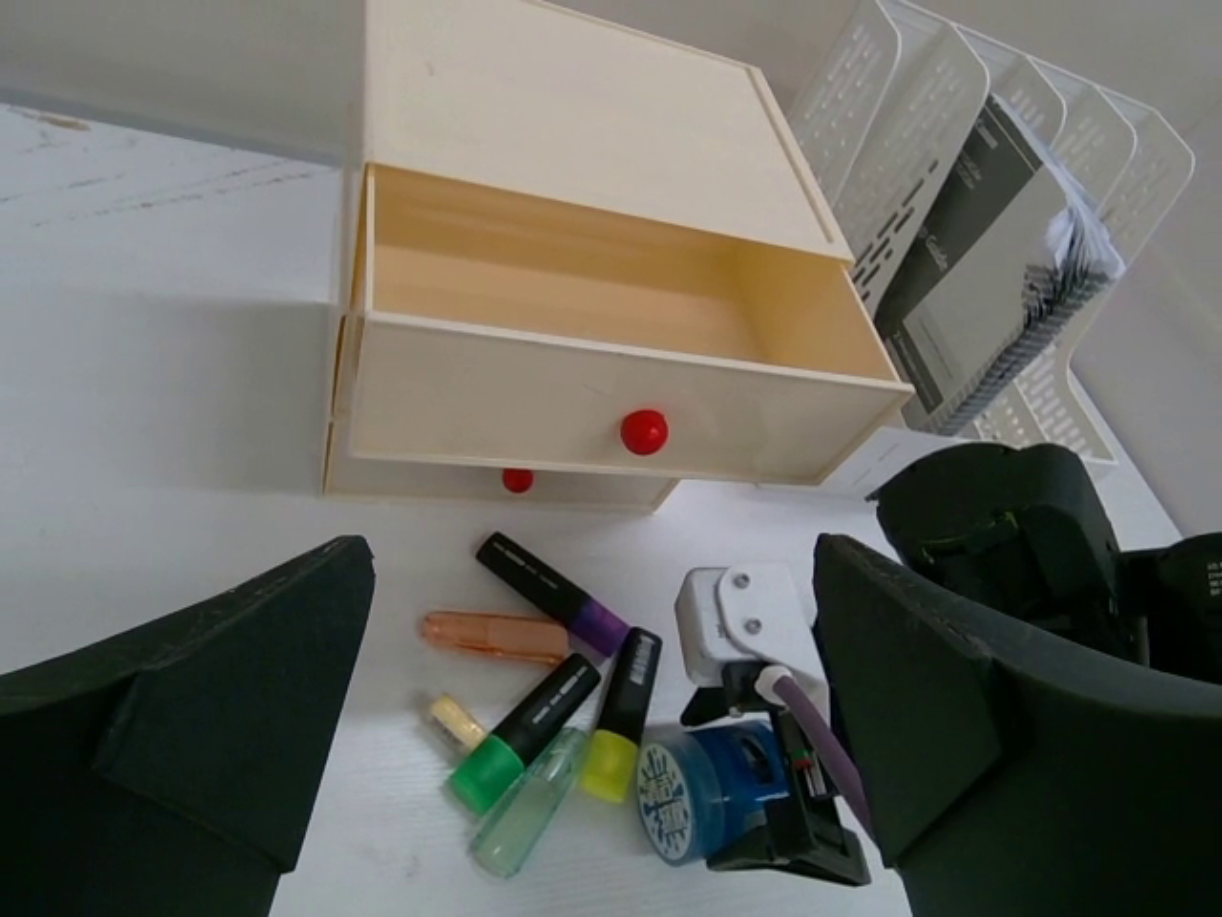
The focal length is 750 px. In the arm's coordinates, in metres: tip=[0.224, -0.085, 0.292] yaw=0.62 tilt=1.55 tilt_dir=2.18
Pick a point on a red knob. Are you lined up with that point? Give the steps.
Red knob: at (642, 430)
Spot straight below the gripper: (395, 842)
Gap right in the picture ≈ 0.049 m
Gap up in the picture ≈ 0.114 m
Picture right, in the arm's axes = (cos(yaw), sin(yaw)) = (cos(0.62), sin(0.62)) = (0.814, 0.581)
Picture up, in the arm's axes = (-sin(yaw), cos(yaw)) = (-0.581, 0.814)
Move = gap right * picture right + gap up * picture up = 0.049 * (0.814, 0.581) + 0.114 * (-0.581, 0.814) = (-0.026, 0.121) m
Goal = tip + move = (0.224, -0.085) + (-0.026, 0.121) = (0.198, 0.036) m
Length of the move = sqrt((-0.026)^2 + 0.121^2) = 0.124 m
Lined up (within 0.02 m)? 0.124 >= 0.02, so no
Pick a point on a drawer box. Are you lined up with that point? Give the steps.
Drawer box: at (592, 247)
Spot straight below the gripper: (395, 842)
Gap right in the picture ≈ 0.036 m
Gap up in the picture ≈ 0.258 m
Picture right, in the arm's axes = (cos(yaw), sin(yaw)) = (cos(0.62), sin(0.62)) = (0.814, 0.581)
Picture up, in the arm's axes = (-sin(yaw), cos(yaw)) = (-0.581, 0.814)
Move = gap right * picture right + gap up * picture up = 0.036 * (0.814, 0.581) + 0.258 * (-0.581, 0.814) = (-0.121, 0.231) m
Goal = tip + move = (0.224, -0.085) + (-0.121, 0.231) = (0.103, 0.146) m
Length of the move = sqrt((-0.121)^2 + 0.231^2) = 0.261 m
Lined up (within 0.02 m)? 0.261 >= 0.02, so no
